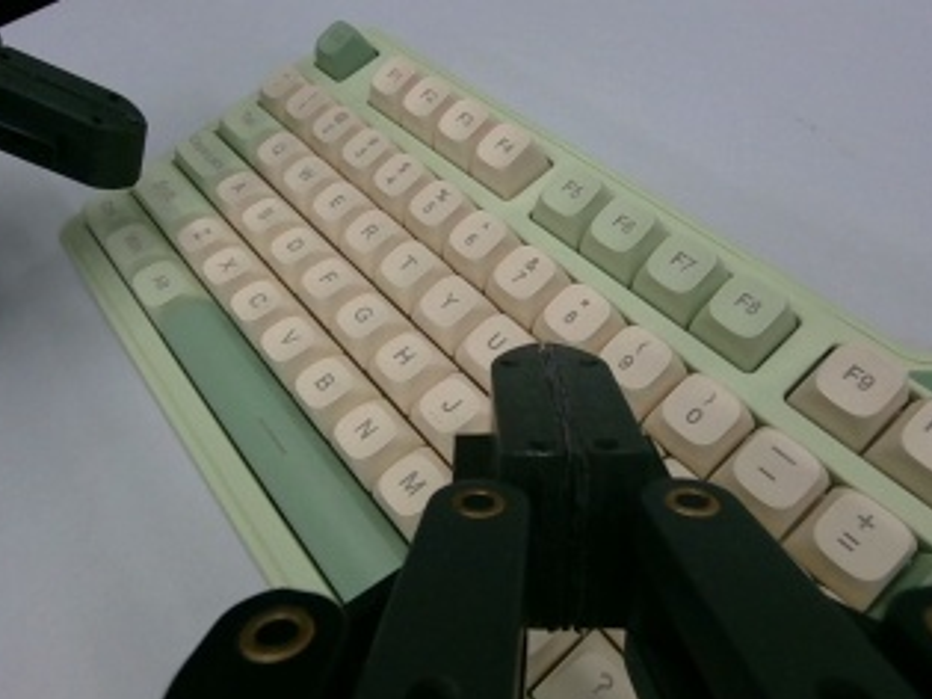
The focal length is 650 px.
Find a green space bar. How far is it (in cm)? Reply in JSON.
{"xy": [350, 540], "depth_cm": 14.1}
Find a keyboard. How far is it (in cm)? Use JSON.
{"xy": [368, 235], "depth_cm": 18.8}
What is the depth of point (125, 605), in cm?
16.9
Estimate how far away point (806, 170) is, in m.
0.217
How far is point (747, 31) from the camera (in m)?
0.264
